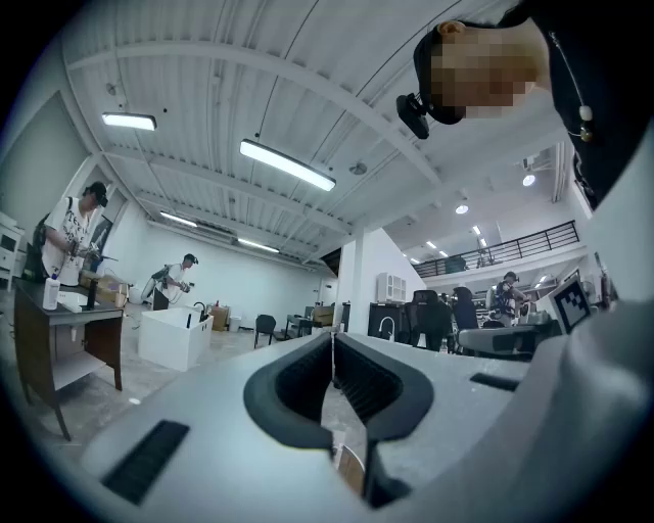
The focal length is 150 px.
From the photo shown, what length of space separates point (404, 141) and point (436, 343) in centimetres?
219.1

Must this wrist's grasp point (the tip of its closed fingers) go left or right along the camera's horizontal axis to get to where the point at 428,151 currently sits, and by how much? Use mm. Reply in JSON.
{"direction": "right", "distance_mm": 1164}

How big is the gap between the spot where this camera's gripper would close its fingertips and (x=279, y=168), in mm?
1941

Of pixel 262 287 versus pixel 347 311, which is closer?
pixel 347 311

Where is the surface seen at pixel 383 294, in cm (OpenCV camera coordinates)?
(137.5, 88.6, 368.1)

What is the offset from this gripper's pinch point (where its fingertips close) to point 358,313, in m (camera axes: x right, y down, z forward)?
(0.448, 0.781, 2.182)

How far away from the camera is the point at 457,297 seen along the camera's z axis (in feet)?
4.38

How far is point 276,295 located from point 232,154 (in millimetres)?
4205

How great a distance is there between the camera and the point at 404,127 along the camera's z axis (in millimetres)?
1211

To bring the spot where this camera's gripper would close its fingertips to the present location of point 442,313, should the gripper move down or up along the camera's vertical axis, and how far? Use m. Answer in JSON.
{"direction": "down", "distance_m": 0.559}

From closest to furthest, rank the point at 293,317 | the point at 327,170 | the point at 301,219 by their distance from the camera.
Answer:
the point at 327,170, the point at 301,219, the point at 293,317

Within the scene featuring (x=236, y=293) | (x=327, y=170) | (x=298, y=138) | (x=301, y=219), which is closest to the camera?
(x=298, y=138)

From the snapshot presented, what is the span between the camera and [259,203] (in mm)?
2855

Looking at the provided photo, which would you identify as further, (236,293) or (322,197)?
(236,293)

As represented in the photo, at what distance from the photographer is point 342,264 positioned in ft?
11.34

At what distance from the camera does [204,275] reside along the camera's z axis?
3890 mm

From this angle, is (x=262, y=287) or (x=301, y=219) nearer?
(x=301, y=219)

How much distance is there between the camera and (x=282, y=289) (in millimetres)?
5088

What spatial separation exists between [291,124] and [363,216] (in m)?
1.96

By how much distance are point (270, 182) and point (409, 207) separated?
7.265ft

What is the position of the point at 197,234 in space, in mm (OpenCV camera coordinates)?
(-3808, -728, 3667)

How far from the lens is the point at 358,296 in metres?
2.39

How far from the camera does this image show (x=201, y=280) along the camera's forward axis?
150.27 inches

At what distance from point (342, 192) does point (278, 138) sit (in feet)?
4.02

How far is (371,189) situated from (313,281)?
13.828 ft

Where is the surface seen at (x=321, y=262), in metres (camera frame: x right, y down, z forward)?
(-0.242, 0.087, 5.076)

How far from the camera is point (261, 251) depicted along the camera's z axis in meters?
4.76
